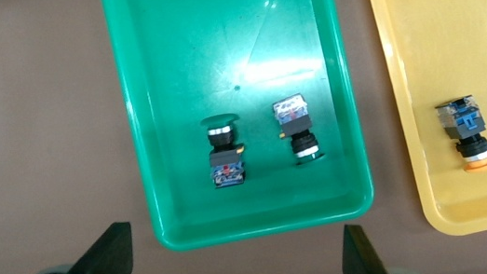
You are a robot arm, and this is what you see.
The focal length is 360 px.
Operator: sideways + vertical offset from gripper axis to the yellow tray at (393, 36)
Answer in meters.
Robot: The gripper should go 0.150 m right and 0.104 m up.
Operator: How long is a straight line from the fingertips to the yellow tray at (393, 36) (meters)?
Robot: Looks like 0.294 m.
